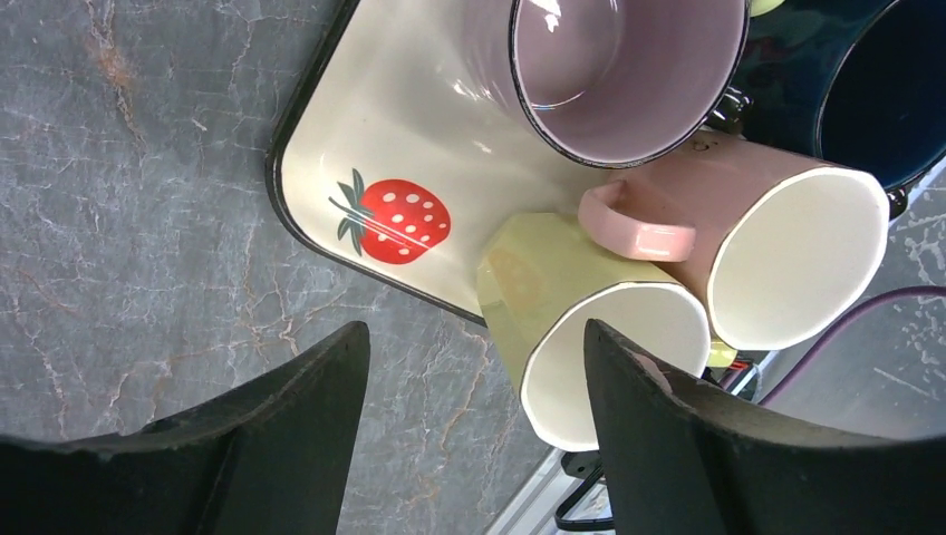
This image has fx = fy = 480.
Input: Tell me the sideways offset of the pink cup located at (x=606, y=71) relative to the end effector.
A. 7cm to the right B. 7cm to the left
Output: A.
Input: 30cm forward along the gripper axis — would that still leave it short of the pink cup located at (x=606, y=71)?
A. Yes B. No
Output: B.
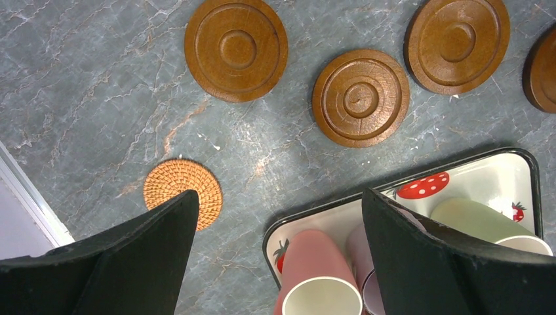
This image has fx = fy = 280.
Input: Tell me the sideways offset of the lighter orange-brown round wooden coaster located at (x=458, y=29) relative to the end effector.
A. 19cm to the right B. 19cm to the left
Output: A.
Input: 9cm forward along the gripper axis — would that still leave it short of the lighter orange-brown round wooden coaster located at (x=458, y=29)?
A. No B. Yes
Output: B.
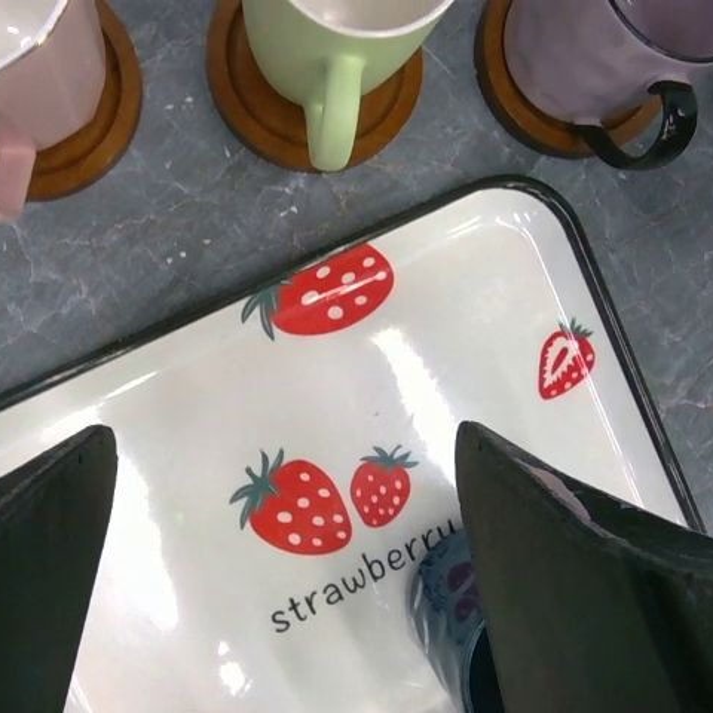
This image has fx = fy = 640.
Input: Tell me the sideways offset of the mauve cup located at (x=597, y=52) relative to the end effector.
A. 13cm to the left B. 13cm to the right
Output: B.
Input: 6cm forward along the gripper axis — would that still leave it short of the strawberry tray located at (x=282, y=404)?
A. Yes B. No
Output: A.
